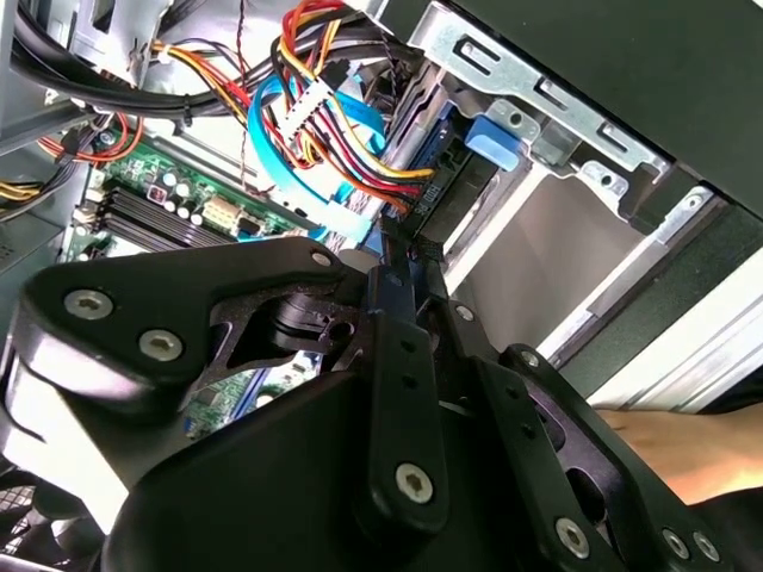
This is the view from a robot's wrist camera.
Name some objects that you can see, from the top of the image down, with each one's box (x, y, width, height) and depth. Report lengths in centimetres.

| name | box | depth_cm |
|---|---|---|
| metal drive bracket | [64, 0, 110, 87] | 22.3 |
| multicolored wire bundle | [154, 0, 278, 212] | 14.0 |
| metal drive bracket | [408, 2, 262, 180] | 12.1 |
| black cable | [14, 4, 98, 83] | 17.2 |
| black cable | [12, 8, 362, 112] | 21.4 |
| black cable | [174, 38, 63, 30] | 25.3 |
| black cable | [269, 38, 25, 69] | 13.5 |
| black cable | [0, 117, 110, 107] | 29.5 |
| green motherboard | [61, 143, 254, 297] | 30.6 |

